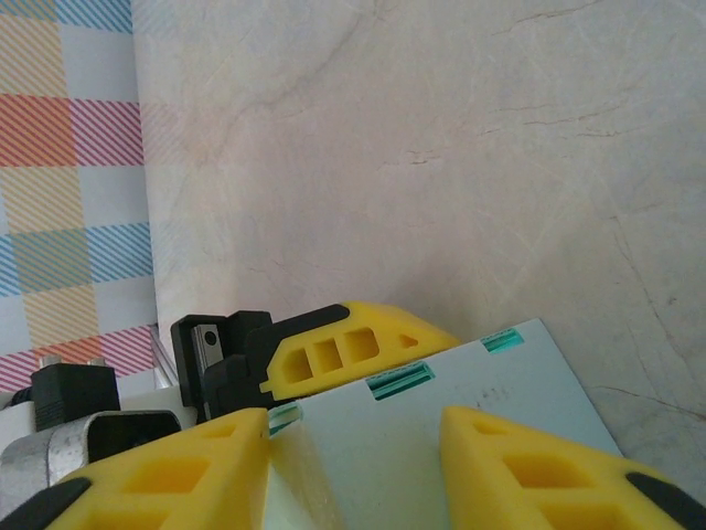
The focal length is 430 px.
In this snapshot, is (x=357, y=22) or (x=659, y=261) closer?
(x=659, y=261)

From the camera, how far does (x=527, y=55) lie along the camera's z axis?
13.9cm

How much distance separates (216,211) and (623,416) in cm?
33.8

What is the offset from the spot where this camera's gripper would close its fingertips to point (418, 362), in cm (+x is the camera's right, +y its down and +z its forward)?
(1.6, -1.1, 1.6)

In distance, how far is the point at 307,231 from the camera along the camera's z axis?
266 millimetres

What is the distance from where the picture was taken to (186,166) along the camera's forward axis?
0.437m

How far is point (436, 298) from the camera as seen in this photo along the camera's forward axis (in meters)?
0.187

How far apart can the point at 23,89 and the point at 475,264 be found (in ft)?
2.041

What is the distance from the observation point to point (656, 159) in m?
0.115

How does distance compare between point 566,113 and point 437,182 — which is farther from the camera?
point 437,182

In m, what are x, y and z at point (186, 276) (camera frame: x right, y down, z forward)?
(-0.183, 0.011, 0.493)

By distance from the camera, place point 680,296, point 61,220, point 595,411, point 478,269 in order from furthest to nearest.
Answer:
point 61,220 → point 478,269 → point 595,411 → point 680,296

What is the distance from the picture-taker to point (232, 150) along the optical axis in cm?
33.9

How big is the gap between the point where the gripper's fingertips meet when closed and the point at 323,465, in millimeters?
12

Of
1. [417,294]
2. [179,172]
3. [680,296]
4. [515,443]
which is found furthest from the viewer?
[179,172]

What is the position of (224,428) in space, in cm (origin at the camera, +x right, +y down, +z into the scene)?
(-2.3, 3.1, 8.1)

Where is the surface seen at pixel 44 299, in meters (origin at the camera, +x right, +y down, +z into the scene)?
(-0.436, 0.048, 0.617)

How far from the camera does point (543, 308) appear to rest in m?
0.147

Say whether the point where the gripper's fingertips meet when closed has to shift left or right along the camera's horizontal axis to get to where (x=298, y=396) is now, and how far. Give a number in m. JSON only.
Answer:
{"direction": "left", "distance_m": 0.018}

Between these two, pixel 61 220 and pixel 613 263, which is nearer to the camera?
pixel 613 263

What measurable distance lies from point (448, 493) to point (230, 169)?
1.020 ft

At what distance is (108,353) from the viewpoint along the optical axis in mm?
698

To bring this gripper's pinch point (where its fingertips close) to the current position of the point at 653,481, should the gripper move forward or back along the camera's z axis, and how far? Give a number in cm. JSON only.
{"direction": "back", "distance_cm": 3.2}

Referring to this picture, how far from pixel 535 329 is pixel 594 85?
0.248ft

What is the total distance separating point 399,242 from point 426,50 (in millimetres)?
81

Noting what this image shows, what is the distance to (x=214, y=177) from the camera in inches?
14.89

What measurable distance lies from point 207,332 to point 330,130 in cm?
12.3
